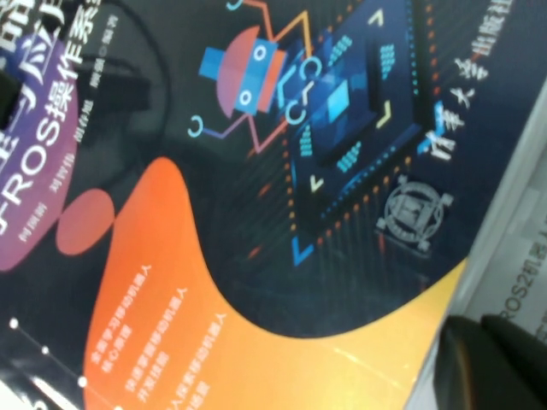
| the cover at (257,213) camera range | 6.2in |
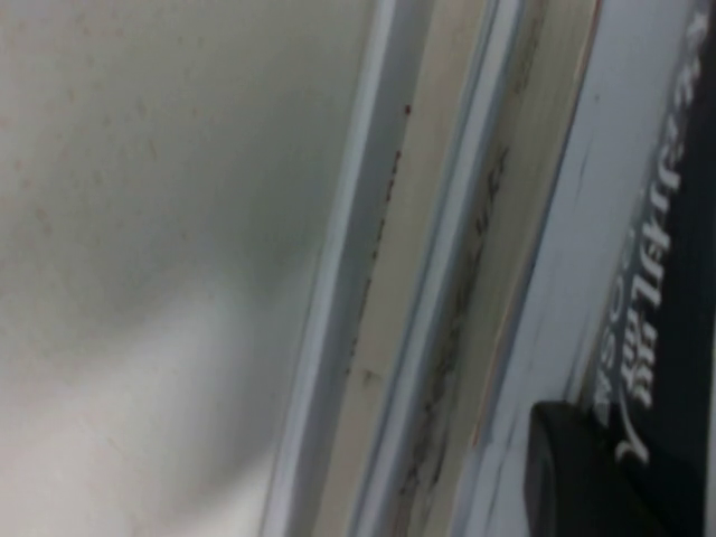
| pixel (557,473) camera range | 3.4in |
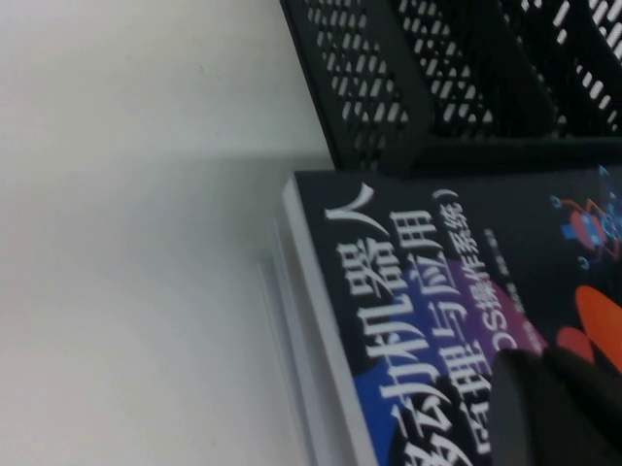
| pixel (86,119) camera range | 15.2in |
